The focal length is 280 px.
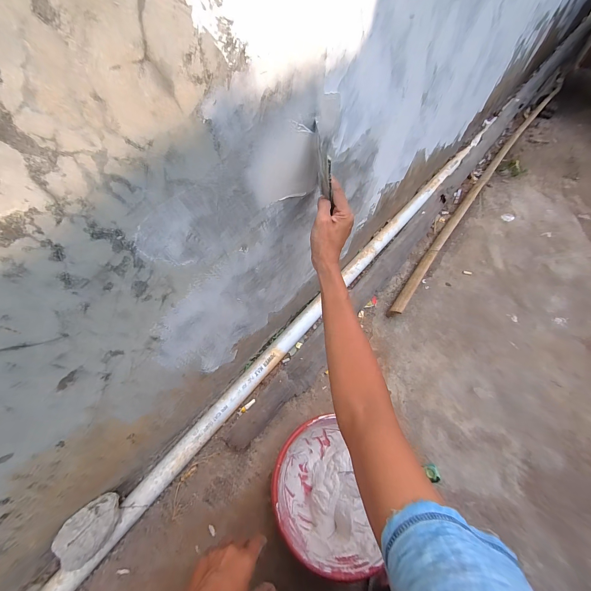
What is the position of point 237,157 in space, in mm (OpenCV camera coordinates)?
(-68, -163, 327)

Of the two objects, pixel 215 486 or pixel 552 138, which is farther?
pixel 552 138

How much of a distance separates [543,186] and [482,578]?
1.463 meters

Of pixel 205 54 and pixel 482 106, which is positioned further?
pixel 482 106

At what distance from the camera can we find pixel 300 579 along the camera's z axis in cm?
53.1

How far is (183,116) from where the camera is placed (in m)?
0.255

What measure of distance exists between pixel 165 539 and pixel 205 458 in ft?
0.512

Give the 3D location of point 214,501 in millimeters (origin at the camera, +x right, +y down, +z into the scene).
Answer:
(-176, 444, 599)

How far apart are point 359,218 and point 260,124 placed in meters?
0.470

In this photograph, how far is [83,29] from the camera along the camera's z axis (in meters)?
0.179

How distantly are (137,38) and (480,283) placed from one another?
100.2cm

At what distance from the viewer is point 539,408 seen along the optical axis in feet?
2.300

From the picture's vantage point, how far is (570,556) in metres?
0.558

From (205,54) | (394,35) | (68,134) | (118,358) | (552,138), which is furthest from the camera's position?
(552,138)

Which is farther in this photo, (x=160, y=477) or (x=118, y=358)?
(x=160, y=477)

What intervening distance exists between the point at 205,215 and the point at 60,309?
0.177m

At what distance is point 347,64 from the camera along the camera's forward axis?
1.247 ft

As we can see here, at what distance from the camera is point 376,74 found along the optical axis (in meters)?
0.444

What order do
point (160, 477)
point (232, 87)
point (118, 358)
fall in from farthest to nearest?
point (160, 477) → point (118, 358) → point (232, 87)

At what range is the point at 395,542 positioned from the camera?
0.730 ft

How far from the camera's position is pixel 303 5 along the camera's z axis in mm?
289

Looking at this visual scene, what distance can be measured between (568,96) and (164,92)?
6.718ft

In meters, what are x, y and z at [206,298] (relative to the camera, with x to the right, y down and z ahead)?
(-0.139, 0.005, 0.435)
